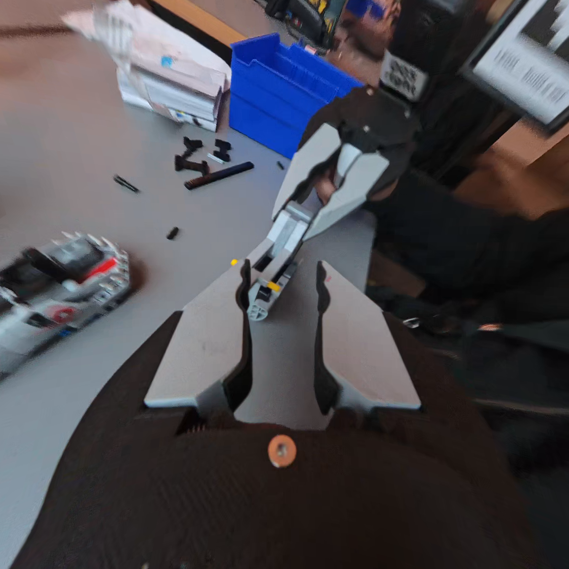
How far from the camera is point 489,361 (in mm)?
237

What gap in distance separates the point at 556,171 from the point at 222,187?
20.426ft

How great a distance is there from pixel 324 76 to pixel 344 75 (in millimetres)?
39

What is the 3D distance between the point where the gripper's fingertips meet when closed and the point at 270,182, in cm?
25.1

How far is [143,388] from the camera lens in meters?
0.066

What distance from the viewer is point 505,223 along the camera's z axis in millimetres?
338

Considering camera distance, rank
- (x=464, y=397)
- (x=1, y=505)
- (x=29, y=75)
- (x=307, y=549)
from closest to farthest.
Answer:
(x=307, y=549) < (x=464, y=397) < (x=1, y=505) < (x=29, y=75)

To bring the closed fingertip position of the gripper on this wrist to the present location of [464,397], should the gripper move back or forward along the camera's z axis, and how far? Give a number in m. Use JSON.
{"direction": "back", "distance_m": 0.089}

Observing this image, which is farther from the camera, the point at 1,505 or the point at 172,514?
the point at 1,505

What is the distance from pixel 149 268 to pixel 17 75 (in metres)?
0.321

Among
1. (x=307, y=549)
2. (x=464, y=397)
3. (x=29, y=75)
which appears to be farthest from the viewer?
(x=29, y=75)

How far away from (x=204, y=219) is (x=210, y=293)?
20.1cm

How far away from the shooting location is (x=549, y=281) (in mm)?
262

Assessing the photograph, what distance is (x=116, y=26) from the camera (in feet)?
0.683

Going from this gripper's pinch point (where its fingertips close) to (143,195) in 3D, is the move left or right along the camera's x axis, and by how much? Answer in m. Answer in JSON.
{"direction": "left", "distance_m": 0.156}

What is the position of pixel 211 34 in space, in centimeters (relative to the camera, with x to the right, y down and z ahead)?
(-15.1, -51.7, 49.4)

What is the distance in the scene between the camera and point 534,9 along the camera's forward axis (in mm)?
452

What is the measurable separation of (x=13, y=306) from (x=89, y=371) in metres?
0.070

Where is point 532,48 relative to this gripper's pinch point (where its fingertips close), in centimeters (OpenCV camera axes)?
(49.3, -45.4, 32.2)

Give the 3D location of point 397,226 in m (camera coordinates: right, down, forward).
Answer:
(0.168, -0.087, 0.355)

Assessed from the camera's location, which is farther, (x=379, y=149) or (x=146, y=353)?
(x=379, y=149)

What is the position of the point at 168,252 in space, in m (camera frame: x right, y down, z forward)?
(-0.115, -0.031, 0.237)

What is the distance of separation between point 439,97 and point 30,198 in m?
1.227

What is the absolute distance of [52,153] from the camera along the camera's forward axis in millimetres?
251

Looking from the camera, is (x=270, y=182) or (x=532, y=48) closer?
(x=270, y=182)

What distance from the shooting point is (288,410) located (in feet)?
0.645

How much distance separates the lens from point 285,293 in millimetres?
260
